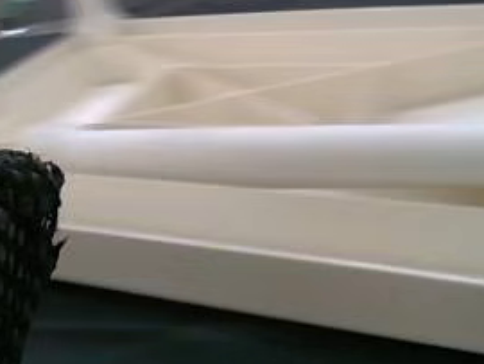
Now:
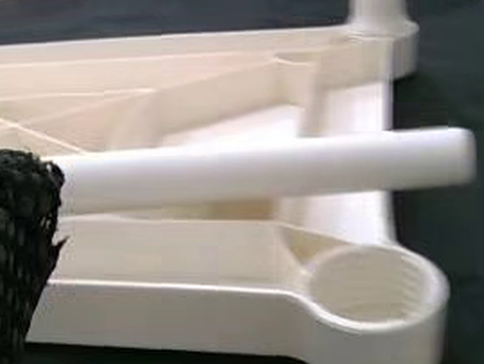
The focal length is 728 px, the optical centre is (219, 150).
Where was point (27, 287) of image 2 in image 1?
on the gripper
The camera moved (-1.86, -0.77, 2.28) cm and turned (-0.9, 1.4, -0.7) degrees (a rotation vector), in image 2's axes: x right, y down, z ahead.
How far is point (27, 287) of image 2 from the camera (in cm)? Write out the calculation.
Same point in image 1: it moves with the camera, so can't triangulate
Estimated depth: about 8.7 cm
